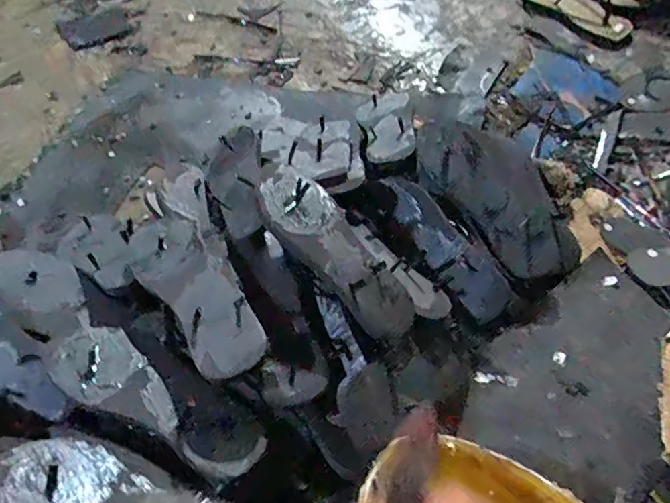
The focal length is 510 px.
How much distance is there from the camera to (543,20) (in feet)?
3.37

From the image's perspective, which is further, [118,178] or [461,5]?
[461,5]

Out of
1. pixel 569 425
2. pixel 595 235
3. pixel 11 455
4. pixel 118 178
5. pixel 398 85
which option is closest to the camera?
pixel 11 455

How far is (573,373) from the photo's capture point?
1.908 feet

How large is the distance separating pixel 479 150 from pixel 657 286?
289 mm

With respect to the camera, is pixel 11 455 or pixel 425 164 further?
pixel 425 164

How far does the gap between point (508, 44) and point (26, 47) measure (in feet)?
3.24

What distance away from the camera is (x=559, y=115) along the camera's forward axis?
34.01 inches

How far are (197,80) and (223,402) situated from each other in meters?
0.72

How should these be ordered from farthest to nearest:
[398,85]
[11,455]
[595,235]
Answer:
[398,85] > [595,235] > [11,455]

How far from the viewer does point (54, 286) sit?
601mm

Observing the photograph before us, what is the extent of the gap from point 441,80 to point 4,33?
3.074 feet

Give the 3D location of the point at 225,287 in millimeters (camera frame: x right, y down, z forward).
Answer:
(-112, 37, 520)

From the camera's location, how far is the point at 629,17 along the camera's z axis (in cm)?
100.5

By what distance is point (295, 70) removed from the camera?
101.4 cm

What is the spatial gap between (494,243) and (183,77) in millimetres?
710

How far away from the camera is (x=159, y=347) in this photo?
1.764 ft

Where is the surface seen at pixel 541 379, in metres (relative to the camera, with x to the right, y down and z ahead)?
(0.235, 0.146, 0.581)

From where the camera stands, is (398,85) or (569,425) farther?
(398,85)

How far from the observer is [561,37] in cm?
99.6

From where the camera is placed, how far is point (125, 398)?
484 millimetres

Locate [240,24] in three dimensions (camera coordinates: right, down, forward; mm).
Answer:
(-209, -501, 1126)

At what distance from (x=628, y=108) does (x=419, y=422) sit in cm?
72.1
